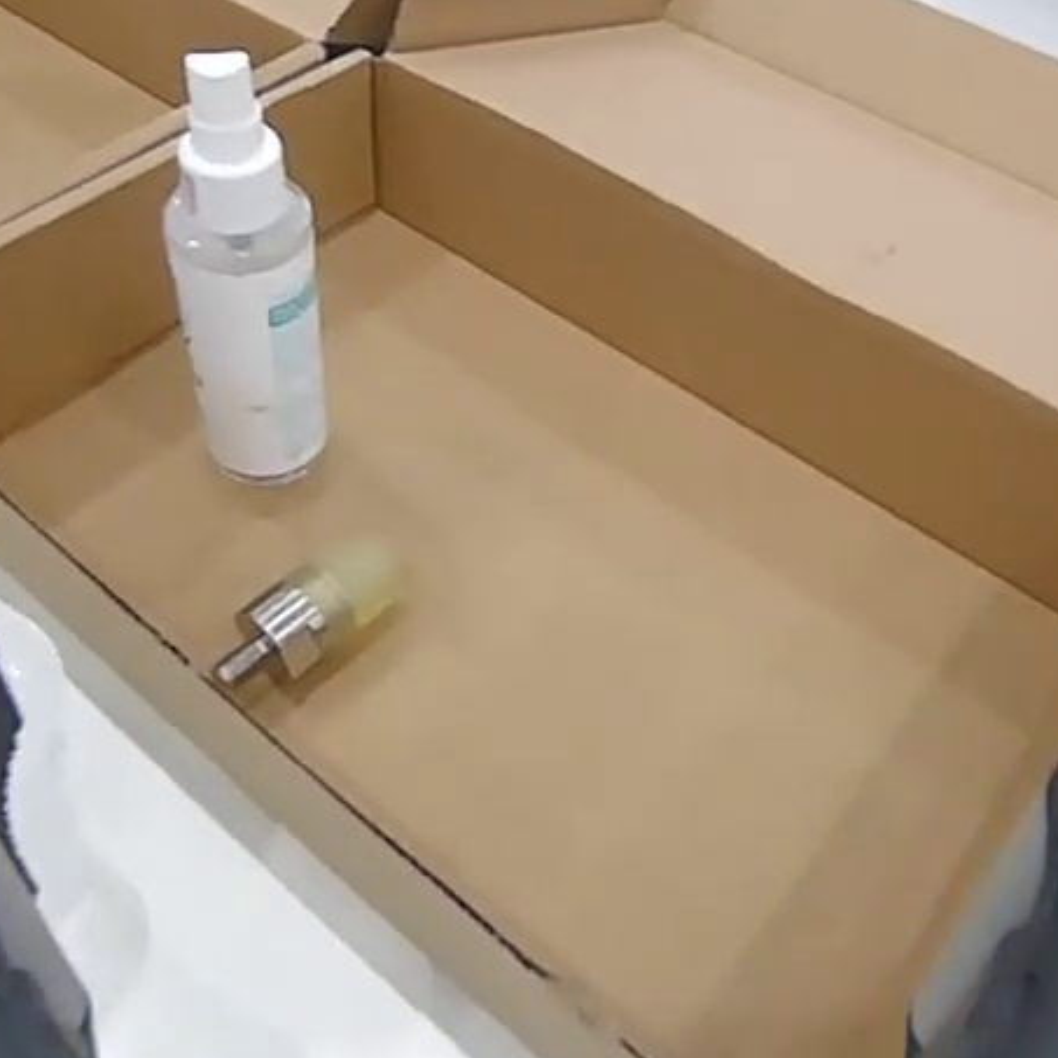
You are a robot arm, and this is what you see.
> Can you tell me if the spray bottle is narrow enough for a gripper that opens to 18 millimeters?
A: No B: Yes
A
> In the wrist camera's frame, what's the left/right, up/down and forward/back translation from the small metal fitting at pixel (311,617) to the spray bottle at pixel (244,295)?
A: 17 millimeters to the left / 88 millimeters down / 6 millimeters back B: 17 millimeters to the left / 88 millimeters up / 6 millimeters back
B
